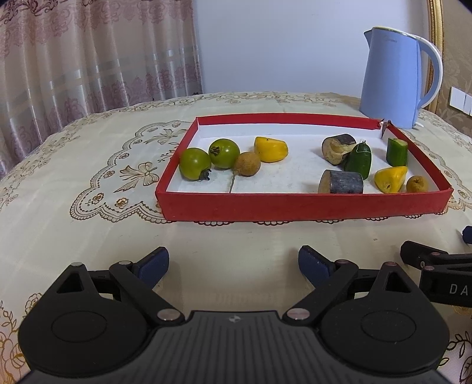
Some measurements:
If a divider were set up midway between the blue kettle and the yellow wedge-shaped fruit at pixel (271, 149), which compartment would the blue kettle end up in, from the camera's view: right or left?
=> right
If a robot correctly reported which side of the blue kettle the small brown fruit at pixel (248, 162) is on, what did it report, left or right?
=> left
